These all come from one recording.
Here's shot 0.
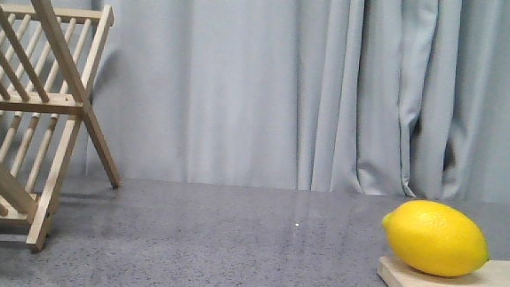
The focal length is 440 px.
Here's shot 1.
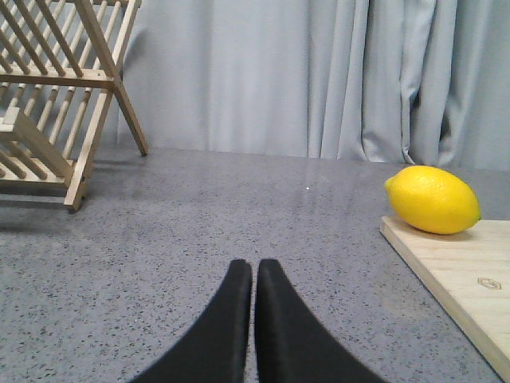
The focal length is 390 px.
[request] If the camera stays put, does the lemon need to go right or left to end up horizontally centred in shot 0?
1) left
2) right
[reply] 1
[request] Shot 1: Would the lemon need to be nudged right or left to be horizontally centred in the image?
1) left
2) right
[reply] 1
